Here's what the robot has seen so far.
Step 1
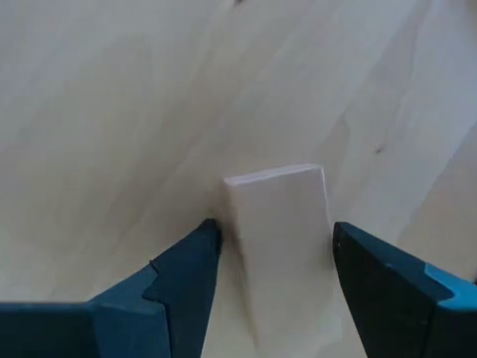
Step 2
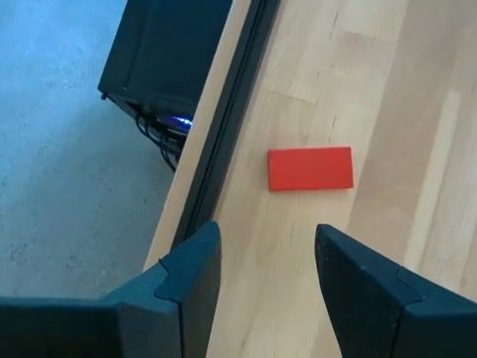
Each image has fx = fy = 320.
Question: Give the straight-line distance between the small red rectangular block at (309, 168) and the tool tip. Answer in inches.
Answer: ~5.3 inches.

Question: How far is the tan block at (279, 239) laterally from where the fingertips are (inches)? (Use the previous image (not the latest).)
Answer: Right 0.1 inches.

